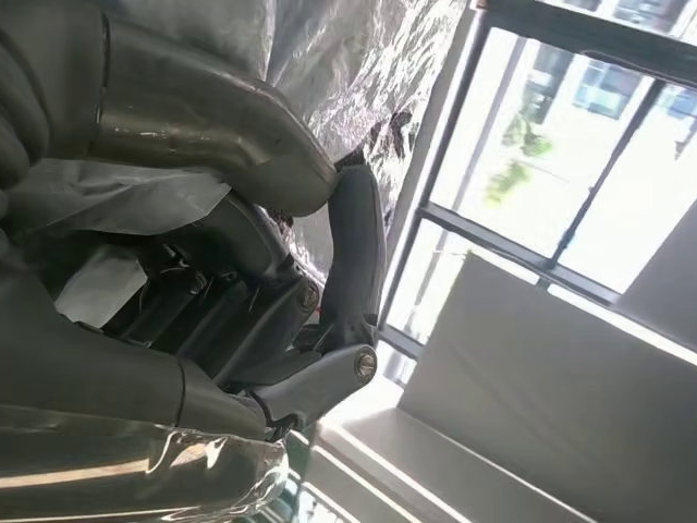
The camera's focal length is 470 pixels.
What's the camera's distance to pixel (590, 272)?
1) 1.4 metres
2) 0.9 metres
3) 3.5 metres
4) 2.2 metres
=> 4) 2.2 metres
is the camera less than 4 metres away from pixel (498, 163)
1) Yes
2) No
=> 1) Yes
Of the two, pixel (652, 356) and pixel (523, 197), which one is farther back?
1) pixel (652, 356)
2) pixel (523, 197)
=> 2) pixel (523, 197)
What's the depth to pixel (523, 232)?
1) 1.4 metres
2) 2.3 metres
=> 2) 2.3 metres
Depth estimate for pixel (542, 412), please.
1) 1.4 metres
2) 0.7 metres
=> 1) 1.4 metres
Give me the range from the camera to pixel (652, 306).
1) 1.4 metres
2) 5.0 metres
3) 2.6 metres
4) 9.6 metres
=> 1) 1.4 metres
